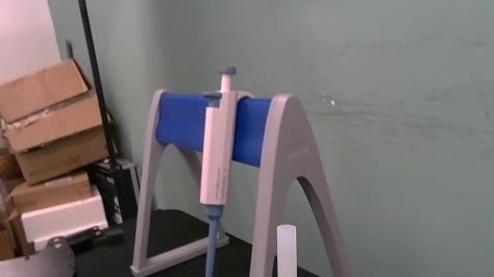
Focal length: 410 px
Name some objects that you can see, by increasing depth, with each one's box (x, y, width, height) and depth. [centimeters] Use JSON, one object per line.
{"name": "cardboard box", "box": [9, 172, 83, 41], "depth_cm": 162.0}
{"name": "white box", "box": [22, 188, 85, 63], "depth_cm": 162.5}
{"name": "cardboard box", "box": [5, 91, 96, 62], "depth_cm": 170.2}
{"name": "cardboard box", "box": [16, 127, 91, 58], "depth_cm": 171.2}

